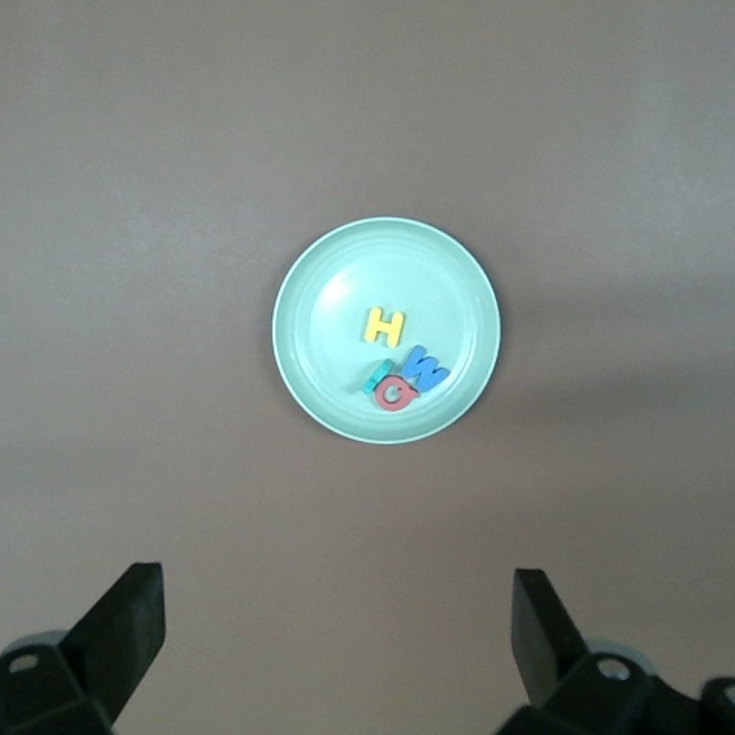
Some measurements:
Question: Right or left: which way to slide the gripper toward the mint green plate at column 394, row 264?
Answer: right

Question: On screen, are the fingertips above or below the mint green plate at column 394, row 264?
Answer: below

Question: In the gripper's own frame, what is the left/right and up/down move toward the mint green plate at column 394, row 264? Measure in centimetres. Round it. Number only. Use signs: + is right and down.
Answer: [3, -13]

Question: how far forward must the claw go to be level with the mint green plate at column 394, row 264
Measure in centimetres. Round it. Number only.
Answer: 38

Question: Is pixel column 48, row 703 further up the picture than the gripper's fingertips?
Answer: no

